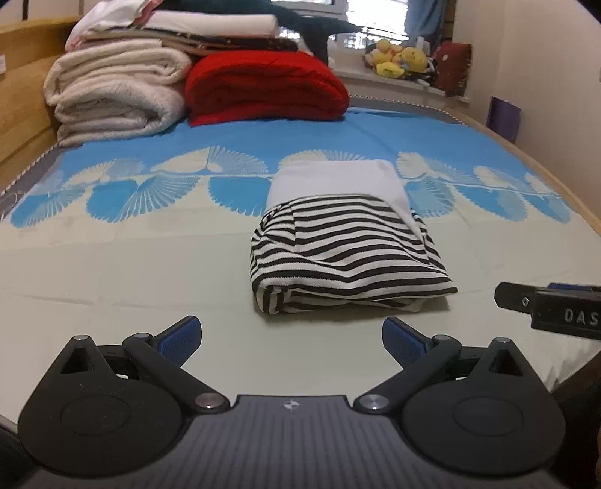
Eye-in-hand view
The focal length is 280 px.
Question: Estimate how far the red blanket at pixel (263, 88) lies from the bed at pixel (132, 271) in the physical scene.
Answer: The distance from the bed at pixel (132, 271) to the red blanket at pixel (263, 88) is 0.736 m.

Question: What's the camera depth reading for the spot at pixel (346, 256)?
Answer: Looking through the camera, the spot at pixel (346, 256) is about 0.315 m away.

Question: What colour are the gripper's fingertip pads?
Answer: Dark blue

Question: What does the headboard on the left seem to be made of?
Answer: Wood

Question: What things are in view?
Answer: Bed, folded blankets, folded clothes, soft toys, window, curtain, gripper

